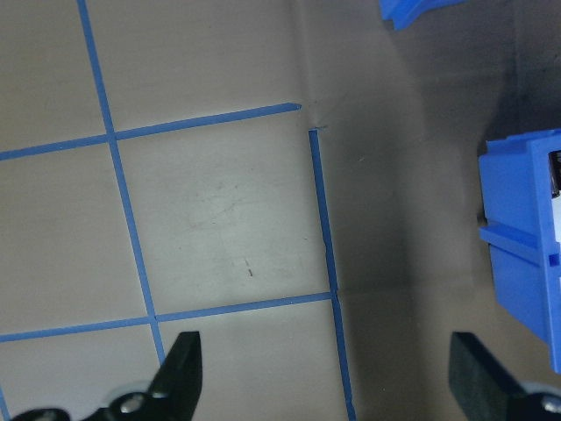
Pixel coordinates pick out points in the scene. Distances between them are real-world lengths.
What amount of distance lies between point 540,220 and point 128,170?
44.6 cm

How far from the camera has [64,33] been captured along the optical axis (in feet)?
1.559

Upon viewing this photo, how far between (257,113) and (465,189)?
265 mm

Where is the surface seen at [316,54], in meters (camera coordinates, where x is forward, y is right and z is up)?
(0.467, 0.038, 0.180)

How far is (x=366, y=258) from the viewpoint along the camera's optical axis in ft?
1.668

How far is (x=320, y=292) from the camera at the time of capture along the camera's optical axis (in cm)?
52.0

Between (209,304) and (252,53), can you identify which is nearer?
(252,53)

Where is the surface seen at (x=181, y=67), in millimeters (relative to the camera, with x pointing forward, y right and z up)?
(476, -120, 169)

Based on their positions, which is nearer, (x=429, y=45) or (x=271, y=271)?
(x=429, y=45)

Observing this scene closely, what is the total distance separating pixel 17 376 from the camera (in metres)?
0.565

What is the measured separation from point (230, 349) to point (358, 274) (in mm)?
199

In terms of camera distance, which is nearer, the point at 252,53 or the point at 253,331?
the point at 252,53

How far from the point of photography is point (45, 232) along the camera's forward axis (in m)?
0.523

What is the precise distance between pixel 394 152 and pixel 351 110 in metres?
0.070

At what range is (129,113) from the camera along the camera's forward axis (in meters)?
0.489

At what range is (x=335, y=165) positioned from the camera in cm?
48.9

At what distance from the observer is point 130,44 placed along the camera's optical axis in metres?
0.474

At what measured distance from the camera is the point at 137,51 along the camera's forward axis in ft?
1.559

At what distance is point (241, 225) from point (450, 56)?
31.5 centimetres

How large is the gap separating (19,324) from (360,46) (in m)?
0.569

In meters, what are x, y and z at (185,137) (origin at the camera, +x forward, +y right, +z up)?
(0.492, -0.120, 0.089)
